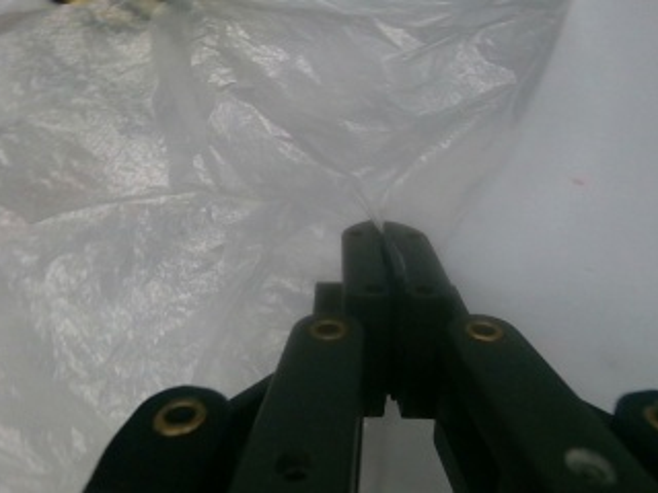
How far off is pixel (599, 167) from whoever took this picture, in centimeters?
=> 14.2
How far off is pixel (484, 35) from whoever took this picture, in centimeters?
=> 17.9
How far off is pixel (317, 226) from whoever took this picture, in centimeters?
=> 15.2
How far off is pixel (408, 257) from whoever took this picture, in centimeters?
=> 9.3
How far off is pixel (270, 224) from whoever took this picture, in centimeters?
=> 15.4
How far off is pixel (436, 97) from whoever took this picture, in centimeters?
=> 17.0
